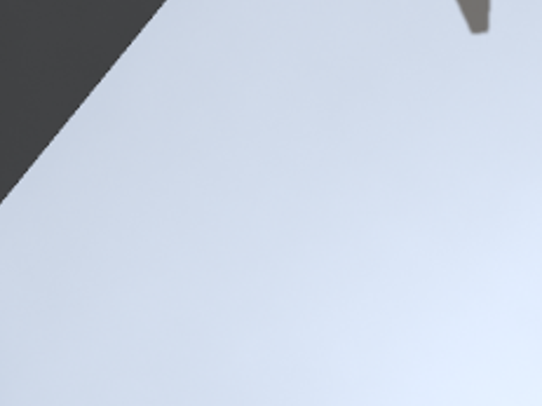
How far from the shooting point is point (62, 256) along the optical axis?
0.231m

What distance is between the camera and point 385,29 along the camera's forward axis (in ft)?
0.694

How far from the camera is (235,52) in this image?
0.707ft

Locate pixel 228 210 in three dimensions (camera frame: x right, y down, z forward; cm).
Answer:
(-1.0, 0.2, 22.5)

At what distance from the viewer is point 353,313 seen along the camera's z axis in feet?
0.750

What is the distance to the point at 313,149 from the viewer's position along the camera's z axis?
8.64 inches

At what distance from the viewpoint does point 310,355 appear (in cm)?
23.2

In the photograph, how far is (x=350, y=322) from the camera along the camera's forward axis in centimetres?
22.9

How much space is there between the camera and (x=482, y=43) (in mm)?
211

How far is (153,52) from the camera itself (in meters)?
0.217
